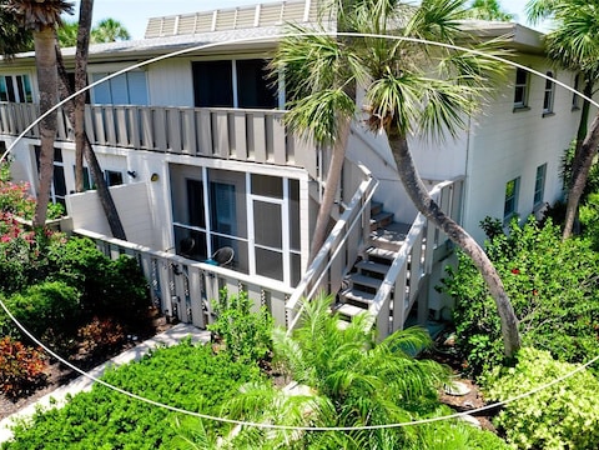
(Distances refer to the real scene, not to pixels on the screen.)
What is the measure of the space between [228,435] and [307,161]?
5.83 metres

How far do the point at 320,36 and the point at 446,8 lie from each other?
5.19 ft

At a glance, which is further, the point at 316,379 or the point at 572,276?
the point at 572,276

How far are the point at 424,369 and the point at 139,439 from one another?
10.4ft

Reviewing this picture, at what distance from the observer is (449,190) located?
9375 millimetres

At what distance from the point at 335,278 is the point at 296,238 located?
121 inches

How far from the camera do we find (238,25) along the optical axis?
16.1 meters

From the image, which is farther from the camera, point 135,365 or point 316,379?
point 135,365

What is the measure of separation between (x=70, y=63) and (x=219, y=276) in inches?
452

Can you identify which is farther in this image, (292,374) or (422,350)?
(422,350)

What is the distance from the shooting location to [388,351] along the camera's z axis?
223 inches

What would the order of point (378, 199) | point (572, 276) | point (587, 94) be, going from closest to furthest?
point (572, 276) → point (378, 199) → point (587, 94)

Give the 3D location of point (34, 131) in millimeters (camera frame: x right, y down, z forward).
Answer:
(-9138, -3212, 17296)

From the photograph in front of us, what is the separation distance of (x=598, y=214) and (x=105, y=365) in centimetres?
1385

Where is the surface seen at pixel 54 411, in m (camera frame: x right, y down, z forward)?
(-2.76, 2.11, 5.65)

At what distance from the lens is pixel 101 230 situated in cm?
1251

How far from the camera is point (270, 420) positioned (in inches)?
200

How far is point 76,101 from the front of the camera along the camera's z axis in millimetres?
11797

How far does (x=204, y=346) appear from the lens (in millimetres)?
7112

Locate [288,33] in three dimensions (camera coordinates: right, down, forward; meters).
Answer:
(-0.14, -2.56, 6.52)

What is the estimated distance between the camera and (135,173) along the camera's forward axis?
13572 millimetres

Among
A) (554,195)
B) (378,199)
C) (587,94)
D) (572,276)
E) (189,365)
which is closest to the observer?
(189,365)

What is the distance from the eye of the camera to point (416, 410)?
5.62 metres
